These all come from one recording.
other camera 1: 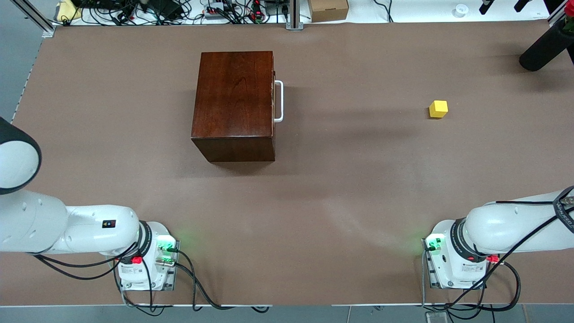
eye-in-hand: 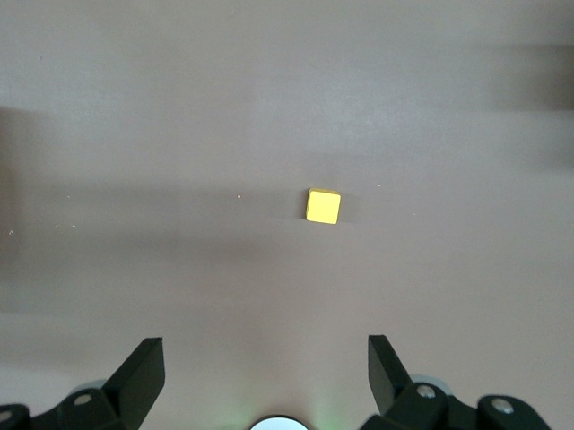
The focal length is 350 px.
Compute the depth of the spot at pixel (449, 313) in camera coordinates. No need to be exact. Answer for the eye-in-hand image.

66cm

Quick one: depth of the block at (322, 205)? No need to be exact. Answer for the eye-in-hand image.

57cm

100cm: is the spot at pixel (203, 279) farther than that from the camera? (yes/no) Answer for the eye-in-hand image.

No

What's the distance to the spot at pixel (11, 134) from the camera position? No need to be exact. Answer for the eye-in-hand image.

61cm

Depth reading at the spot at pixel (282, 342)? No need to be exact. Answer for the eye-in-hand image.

68cm

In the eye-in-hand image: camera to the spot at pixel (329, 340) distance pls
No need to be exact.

68cm

